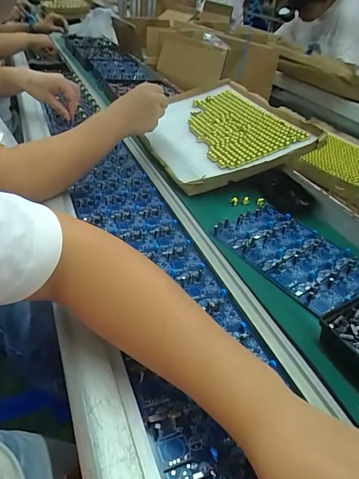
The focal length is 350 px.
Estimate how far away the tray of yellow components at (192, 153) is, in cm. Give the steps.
Endpoints: (168, 175), (314, 125)
Real size ~ 28.9 cm
Apparent size = sqrt((314 - 168)**2 + (175 - 125)**2) = 154 px
Depth = focal length * real size / apparent size = 350 * 28.9 / 154 = 65.7 cm
